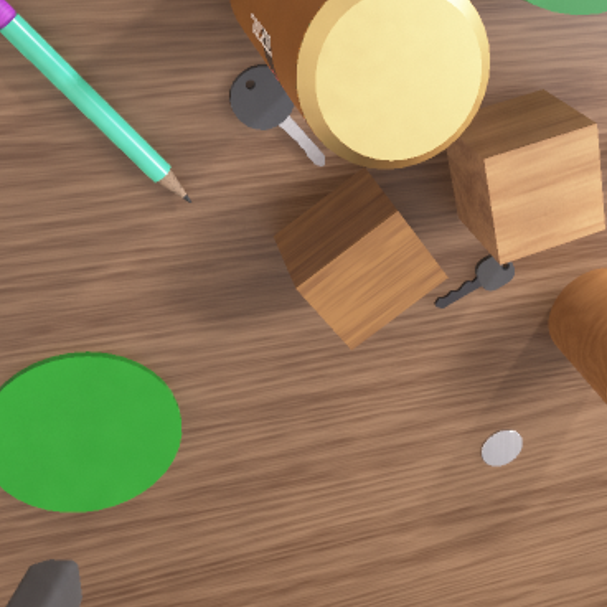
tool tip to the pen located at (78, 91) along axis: 24.5 cm.
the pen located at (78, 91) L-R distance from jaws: Left: 12.0 cm.
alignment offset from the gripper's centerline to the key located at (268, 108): Left: 5.4 cm / up: 0.5 cm.
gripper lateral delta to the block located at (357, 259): Left: 1.9 cm.
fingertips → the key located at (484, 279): 32.6 cm.
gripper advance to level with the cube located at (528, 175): 25.8 cm.
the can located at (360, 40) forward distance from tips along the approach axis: 14.2 cm.
